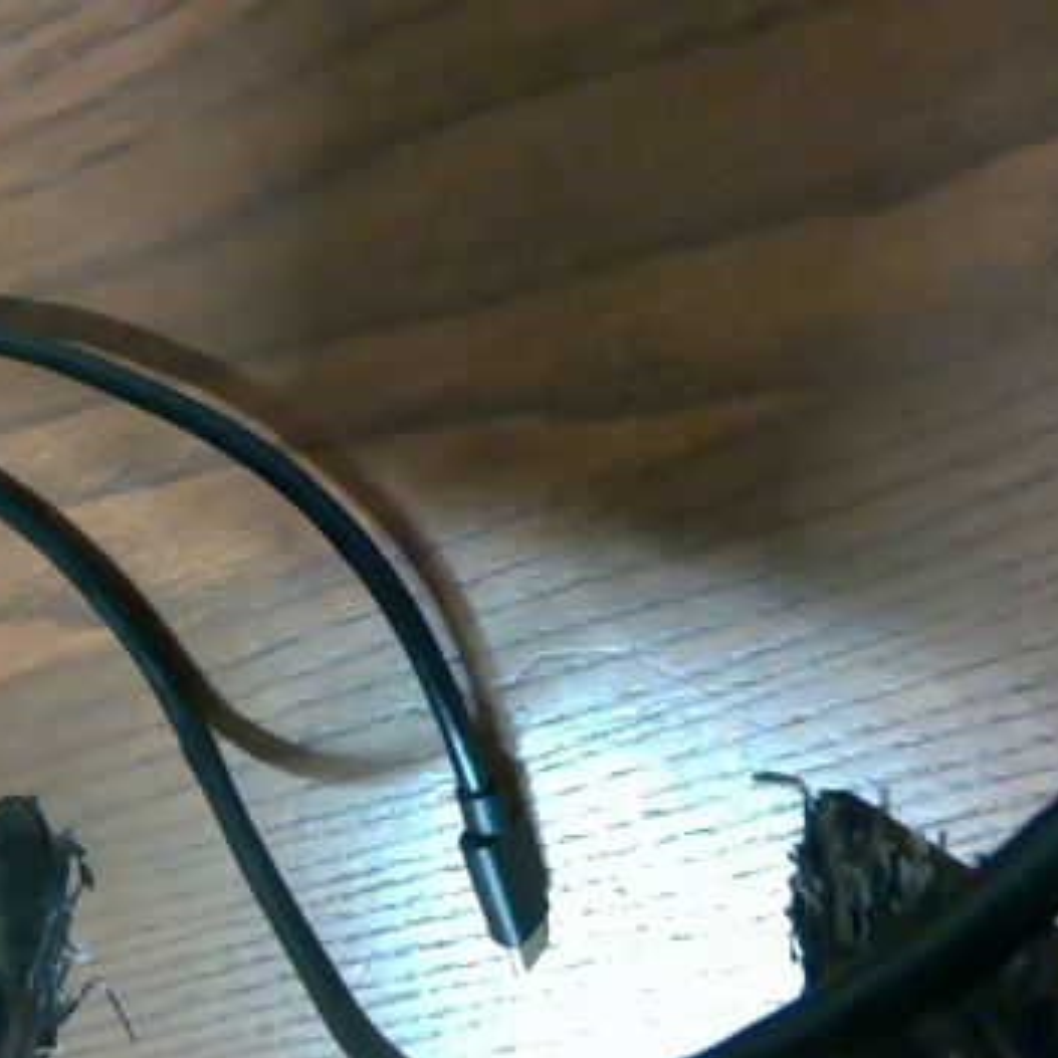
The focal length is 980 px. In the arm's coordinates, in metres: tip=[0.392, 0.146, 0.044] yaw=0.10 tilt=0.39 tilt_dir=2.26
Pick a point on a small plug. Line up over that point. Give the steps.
Small plug: at (495, 842)
Where the gripper would land: (484, 745)
Gap right in the picture ≈ 0.002 m
Gap up in the picture ≈ -0.013 m
Picture right, in the arm's axes = (cos(yaw), sin(yaw)) = (cos(0.10), sin(0.10)) = (0.995, 0.100)
Picture up, in the arm's axes = (-sin(yaw), cos(yaw)) = (-0.100, 0.995)
Move = gap right × picture right + gap up × picture up = 0.002 × (0.995, 0.100) + (-0.013) × (-0.100, 0.995) = (0.003, -0.013) m
Target = tip + move = (0.392, 0.146) + (0.003, -0.013) = (0.395, 0.133) m
Distance to move = √(0.003² + (-0.013)²) = 0.013 m
Lined up before the move (within 0.02 m)? 0.013 < 0.02, so yes
